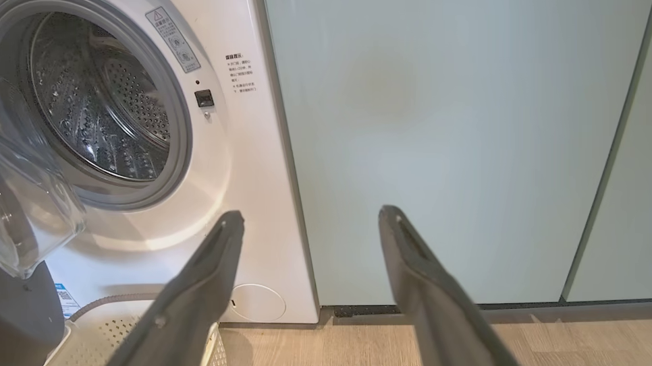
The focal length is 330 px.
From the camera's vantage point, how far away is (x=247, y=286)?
596mm

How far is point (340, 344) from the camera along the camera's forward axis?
0.630m

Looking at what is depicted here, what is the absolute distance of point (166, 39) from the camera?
0.393 meters

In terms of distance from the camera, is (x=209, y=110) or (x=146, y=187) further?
(x=146, y=187)

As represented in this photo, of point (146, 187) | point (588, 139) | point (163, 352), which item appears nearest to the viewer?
point (163, 352)

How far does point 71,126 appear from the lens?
1.756ft

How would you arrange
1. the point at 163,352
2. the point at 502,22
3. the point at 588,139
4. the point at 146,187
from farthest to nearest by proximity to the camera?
the point at 146,187, the point at 588,139, the point at 502,22, the point at 163,352

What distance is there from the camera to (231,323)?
0.691 metres

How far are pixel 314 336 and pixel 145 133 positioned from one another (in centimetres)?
48.2

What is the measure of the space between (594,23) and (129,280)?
803 millimetres

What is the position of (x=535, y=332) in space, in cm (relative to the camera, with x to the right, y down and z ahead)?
(38.7, 27.7, 62.1)

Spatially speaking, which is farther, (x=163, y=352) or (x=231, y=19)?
(x=231, y=19)

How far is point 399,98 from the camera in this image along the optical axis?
402 mm

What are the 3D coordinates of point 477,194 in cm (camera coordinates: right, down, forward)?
(21.0, 1.6, 46.8)

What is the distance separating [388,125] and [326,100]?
85 mm

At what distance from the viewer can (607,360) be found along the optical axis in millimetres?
561

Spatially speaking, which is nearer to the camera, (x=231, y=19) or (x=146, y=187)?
(x=231, y=19)

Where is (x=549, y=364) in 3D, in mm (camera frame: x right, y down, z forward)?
(377, 309, 567)

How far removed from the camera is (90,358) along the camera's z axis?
577 millimetres

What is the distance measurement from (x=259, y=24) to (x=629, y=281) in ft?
2.247

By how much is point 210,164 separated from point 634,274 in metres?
0.689

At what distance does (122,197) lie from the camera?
1.764 feet

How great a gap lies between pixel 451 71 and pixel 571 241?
33.5 centimetres
